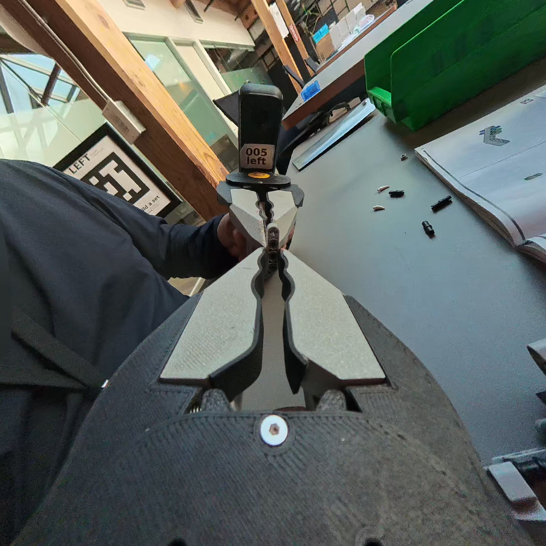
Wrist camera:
What's the distance from my viewpoint to the surface at (116, 292) in cm? Answer in JSON.
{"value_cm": 28.6}
What's the distance from my viewpoint to the surface at (438, 308) in cm? Answer in JSON.
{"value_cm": 14.9}
What's the distance from my viewpoint to the surface at (454, 161) in cm? Answer in JSON.
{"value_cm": 22.7}
What's the distance from my viewpoint to the surface at (15, 73) in cm? Answer in JSON.
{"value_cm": 244.6}
What's the distance from my viewpoint to the surface at (461, 339) in cm? Answer in JSON.
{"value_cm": 13.1}
What's the distance from my viewpoint to the surface at (177, 182) in cm? Answer in JSON.
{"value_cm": 95.8}
Taking 210 centimetres as the threshold, is the surface at (235, 147) beyond it from the camera? Answer in JSON.
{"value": true}
